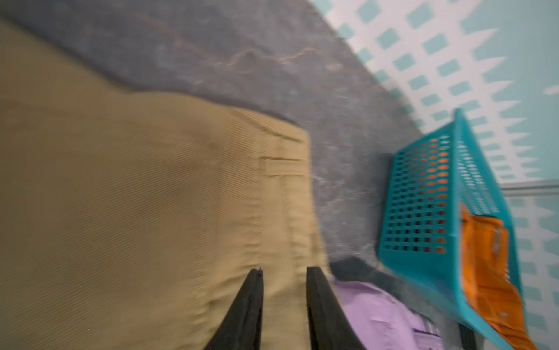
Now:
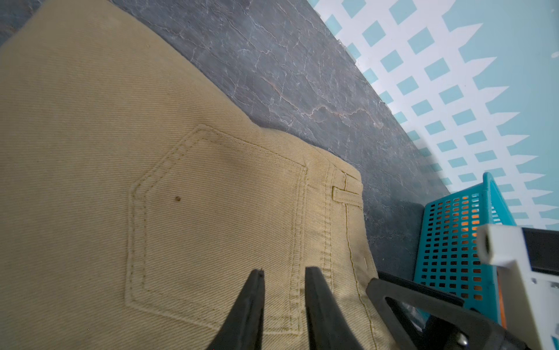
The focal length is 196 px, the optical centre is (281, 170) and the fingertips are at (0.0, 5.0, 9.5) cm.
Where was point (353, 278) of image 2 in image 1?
[292, 267]
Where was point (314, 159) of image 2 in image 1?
[227, 126]
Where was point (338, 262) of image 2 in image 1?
[270, 252]
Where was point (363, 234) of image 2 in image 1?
[308, 210]
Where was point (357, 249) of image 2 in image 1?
[298, 230]
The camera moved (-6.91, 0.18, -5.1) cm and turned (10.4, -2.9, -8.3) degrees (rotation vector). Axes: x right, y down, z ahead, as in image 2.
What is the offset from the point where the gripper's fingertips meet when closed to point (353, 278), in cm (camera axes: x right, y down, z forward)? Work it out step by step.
In image 1: (292, 267)
Lens distortion: small
With the camera's turn undone = (292, 267) rotated by (-10.4, 2.9, 8.3) degrees = (285, 318)
Parallax in x = 285 - 353 = -68 px
Pixels from centre = 285 - 281 = 4 px
Depth = (focal length × move right - pixels from centre × move ahead) / parallax = (196 × (-6.91) - 4 × (-5.1)) / (-68) = (-1354.36 - (-20.4)) / (-68) = -1333.96 / (-68) = 19.6 cm
Right of the camera ≈ 7.2 cm
Down from the camera ≈ 10.2 cm
Offset = (right, down, depth) - fingertips = (7.2, 10.2, 19.6) - (0.0, 5.0, 9.5) = (7.2, 5.2, 10.1) cm
Between the fingers? no
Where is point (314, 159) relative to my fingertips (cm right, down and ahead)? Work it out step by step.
In image 1: (227, 126)
Lens distortion: small
With the camera's turn undone = (227, 126) rotated by (-10.4, 2.9, 8.3) degrees = (243, 156)
Parallax in x = 243 - 314 = -71 px
Pixels from centre = 243 - 281 = -38 px
Depth = (focal length × move right - pixels from centre × move ahead) / parallax = (196 × (-6.91) - (-38) × (-5.1)) / (-71) = (-1354.36 - 193.8) / (-71) = -1548.16 / (-71) = 21.8 cm
Right of the camera = (x - centre x) × depth / focal length = (314 - 281) × 21.8 / 196 = 3.7 cm
Down from the camera = (y - centre y) × depth / focal length = (159 - 170) × 21.8 / 196 = -1.2 cm
Offset = (right, down, depth) - fingertips = (3.7, -1.2, 21.8) - (0.0, 5.0, 9.5) = (3.7, -6.2, 12.3) cm
Between the fingers? no
